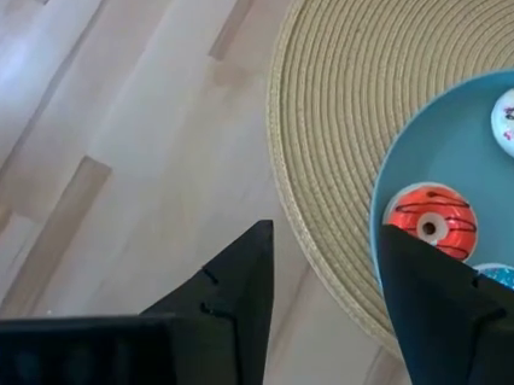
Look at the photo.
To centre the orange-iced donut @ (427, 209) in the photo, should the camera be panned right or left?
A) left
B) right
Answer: B
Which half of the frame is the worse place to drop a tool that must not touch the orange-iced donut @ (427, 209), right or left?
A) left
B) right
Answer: B
